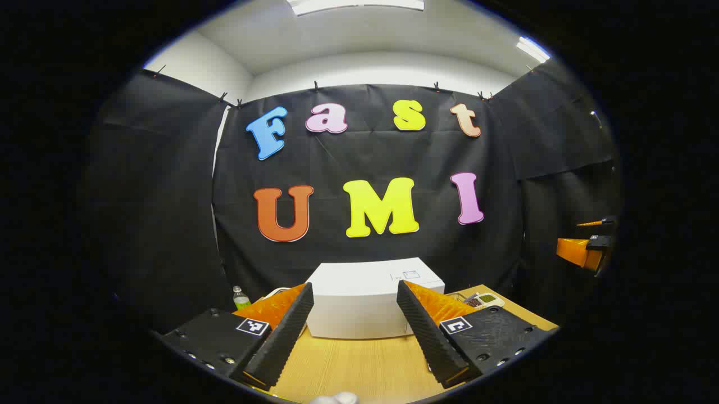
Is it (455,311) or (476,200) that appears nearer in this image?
(455,311)

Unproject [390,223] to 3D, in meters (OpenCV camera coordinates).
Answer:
(0.153, 0.103, 0.843)

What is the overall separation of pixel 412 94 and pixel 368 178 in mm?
704

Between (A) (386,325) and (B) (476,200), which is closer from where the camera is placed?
(A) (386,325)

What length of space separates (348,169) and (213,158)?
0.768m

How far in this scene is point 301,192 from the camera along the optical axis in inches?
32.81

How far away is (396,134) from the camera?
34.47 inches

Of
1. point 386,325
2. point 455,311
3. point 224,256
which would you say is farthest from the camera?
point 224,256

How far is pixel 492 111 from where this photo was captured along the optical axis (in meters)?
0.884

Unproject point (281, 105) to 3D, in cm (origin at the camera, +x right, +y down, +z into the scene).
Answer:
(-46.5, -68.8, 86.4)

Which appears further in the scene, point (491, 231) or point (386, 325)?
point (491, 231)

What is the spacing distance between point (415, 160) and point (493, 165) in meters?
0.517

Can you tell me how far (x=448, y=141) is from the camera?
861mm

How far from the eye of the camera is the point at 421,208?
2.767 ft

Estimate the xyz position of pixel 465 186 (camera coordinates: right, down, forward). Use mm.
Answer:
(564, -107, 816)

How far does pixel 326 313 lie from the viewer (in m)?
0.409

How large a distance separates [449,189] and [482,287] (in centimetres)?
60.3

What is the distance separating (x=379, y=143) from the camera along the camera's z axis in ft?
2.869

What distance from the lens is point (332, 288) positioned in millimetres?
451

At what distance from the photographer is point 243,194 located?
792mm

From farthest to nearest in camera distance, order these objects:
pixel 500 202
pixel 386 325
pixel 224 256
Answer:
pixel 500 202 → pixel 224 256 → pixel 386 325

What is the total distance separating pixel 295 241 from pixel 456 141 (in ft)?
3.458

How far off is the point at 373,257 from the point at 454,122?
1.006m
